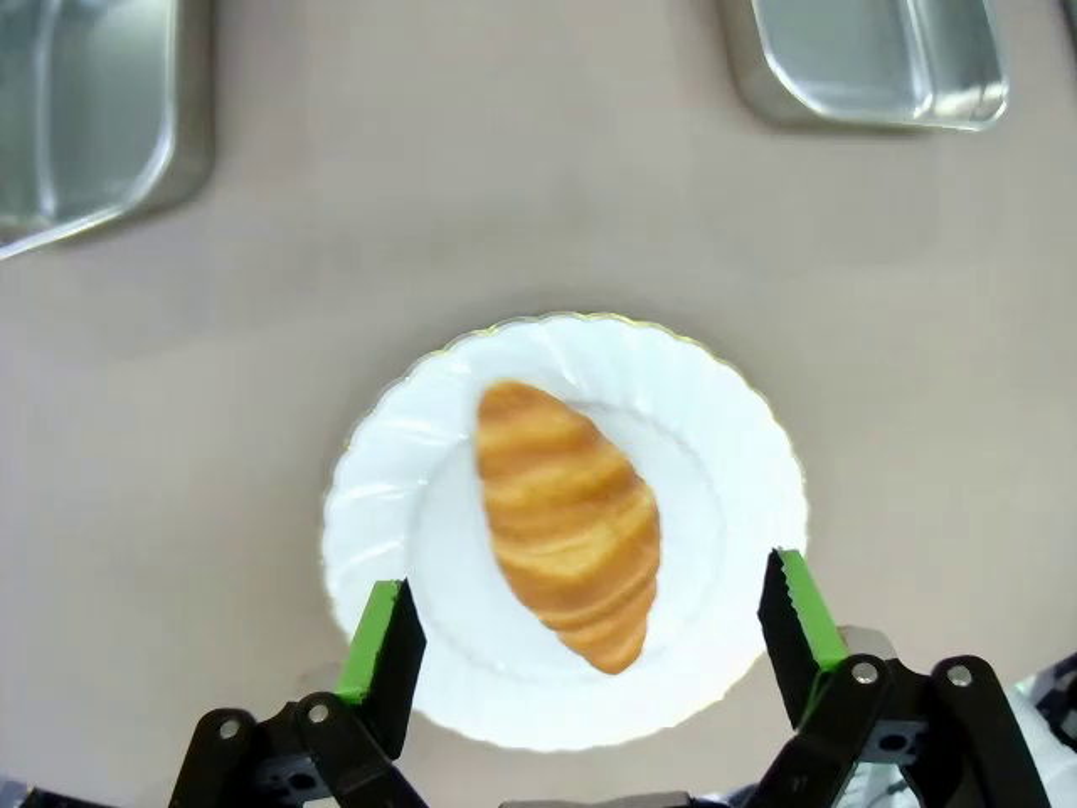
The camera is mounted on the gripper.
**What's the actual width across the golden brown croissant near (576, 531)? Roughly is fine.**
3in

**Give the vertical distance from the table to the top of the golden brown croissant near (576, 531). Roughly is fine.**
2in

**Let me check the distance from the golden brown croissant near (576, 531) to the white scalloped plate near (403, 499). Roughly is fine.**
3in

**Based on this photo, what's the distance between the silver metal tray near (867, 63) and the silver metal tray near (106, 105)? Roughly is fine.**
14in

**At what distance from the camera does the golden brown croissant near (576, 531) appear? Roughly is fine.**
9in

